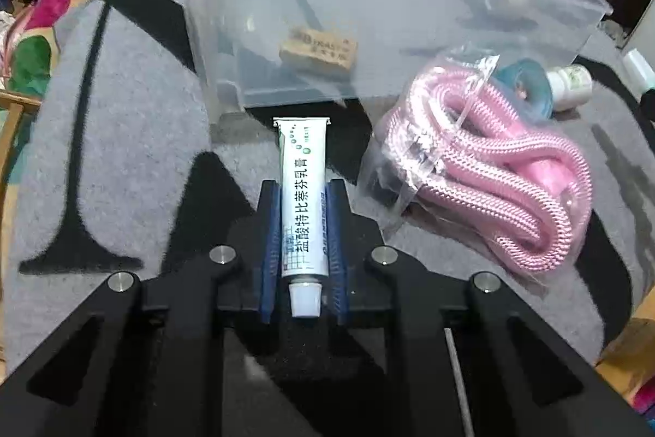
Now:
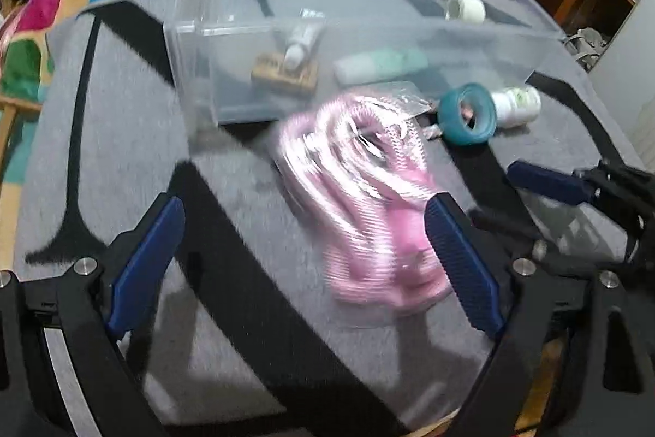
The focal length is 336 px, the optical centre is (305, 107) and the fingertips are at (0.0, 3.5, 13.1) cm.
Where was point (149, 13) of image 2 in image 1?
out of view
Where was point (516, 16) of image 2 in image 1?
out of view
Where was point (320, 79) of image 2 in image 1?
[358, 59]
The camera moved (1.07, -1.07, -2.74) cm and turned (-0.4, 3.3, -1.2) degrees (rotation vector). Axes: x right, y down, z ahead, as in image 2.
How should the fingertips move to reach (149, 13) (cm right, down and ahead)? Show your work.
Same point in image 1: out of view, so can't triangulate
Depth by eye ≈ 24.9 cm
Right of the camera ≈ -12.8 cm
Down from the camera ≈ -7.7 cm
From the fingertips = (right, down, depth) - fingertips = (-12.8, -7.7, 24.9) - (0.0, 3.5, 13.1) = (-12.8, -11.2, 11.8) cm
Between the fingers? no
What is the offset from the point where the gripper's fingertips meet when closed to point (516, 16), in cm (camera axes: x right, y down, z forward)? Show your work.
Same point in image 1: out of view, so can't triangulate
Depth by eye ≈ 23.2 cm
Right of the camera ≈ 17.6 cm
Down from the camera ≈ -7.6 cm
From the fingertips = (right, down, depth) - fingertips = (17.6, -7.6, 23.2) - (0.0, 3.5, 13.1) = (17.6, -11.1, 10.1) cm
Between the fingers? no
